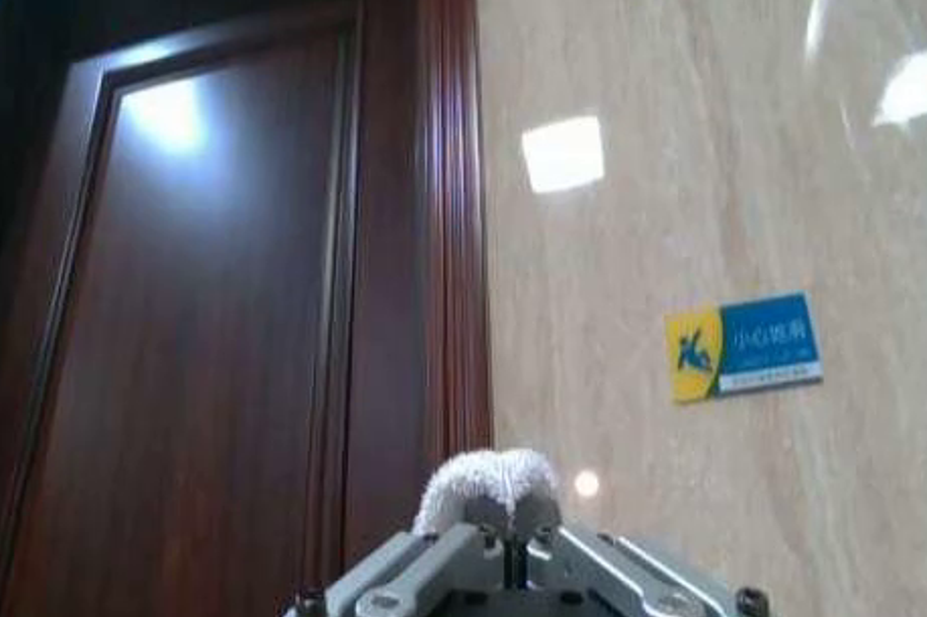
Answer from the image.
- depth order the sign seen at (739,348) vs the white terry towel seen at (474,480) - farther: The sign.
